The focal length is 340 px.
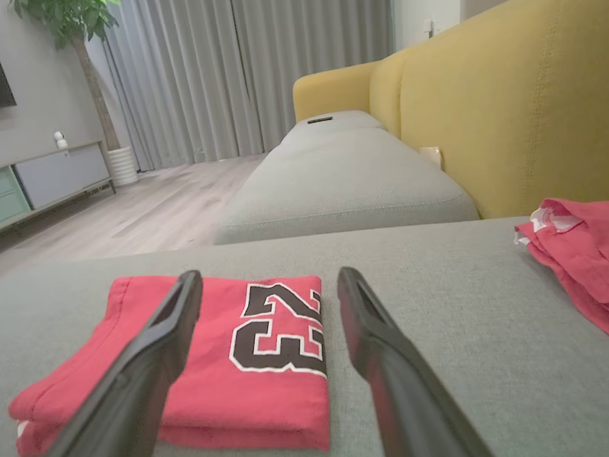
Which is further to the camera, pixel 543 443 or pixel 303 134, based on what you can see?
pixel 303 134

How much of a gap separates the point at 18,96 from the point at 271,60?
2340mm

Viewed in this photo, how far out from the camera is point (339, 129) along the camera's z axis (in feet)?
5.44

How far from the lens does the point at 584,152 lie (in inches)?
21.93

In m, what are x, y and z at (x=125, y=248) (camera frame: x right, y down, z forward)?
(-0.915, 0.100, 1.616)

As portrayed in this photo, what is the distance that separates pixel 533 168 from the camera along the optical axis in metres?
0.59

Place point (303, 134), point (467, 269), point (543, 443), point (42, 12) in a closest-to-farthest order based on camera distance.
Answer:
point (543, 443) < point (467, 269) < point (303, 134) < point (42, 12)

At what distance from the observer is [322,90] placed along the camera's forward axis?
2809 mm

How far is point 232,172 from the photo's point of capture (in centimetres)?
305.2

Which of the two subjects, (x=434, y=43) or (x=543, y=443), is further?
(x=434, y=43)

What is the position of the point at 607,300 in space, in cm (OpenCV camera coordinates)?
(21.5, 5.1, 25.2)

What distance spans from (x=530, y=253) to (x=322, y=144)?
0.96m

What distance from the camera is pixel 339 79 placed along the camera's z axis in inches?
108.38

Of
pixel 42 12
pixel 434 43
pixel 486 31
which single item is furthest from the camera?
pixel 42 12

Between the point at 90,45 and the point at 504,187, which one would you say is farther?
the point at 90,45

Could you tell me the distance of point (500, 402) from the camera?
0.21 meters

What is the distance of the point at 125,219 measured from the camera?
2151mm

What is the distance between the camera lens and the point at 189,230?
5.713ft

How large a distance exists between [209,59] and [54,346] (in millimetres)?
3939

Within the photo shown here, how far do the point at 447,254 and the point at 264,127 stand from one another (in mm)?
3732

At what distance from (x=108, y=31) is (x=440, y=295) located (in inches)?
179.81

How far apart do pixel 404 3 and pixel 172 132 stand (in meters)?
2.68

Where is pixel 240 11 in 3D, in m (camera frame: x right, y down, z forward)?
(-0.655, -2.197, 3.463)
